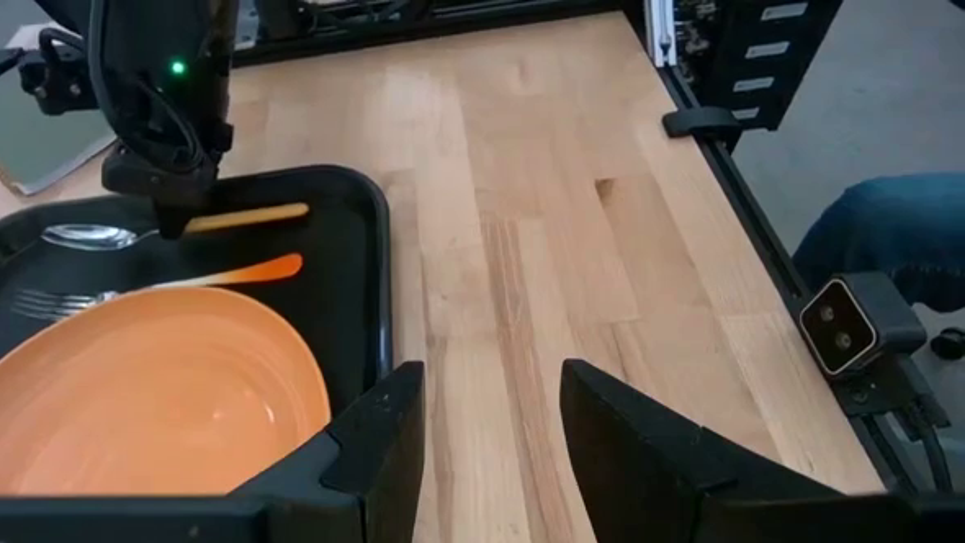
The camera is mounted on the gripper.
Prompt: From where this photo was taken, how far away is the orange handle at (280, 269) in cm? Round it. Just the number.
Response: 39

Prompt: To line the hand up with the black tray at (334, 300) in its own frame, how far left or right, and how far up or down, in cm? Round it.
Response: 9 left; 7 down

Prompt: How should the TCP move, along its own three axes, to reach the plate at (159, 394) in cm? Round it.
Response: 19 left; 12 down; 20 forward

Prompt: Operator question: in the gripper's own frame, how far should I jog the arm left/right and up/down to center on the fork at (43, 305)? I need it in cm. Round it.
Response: 32 left; 8 down

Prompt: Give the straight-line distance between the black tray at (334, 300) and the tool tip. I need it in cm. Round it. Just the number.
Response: 27

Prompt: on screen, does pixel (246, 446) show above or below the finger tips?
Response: Below

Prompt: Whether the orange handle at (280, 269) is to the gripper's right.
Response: No

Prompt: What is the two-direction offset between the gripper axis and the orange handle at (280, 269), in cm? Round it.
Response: 13 left; 6 down

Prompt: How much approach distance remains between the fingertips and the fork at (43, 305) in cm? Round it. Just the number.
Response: 28

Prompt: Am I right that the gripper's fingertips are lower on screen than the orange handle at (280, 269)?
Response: Yes

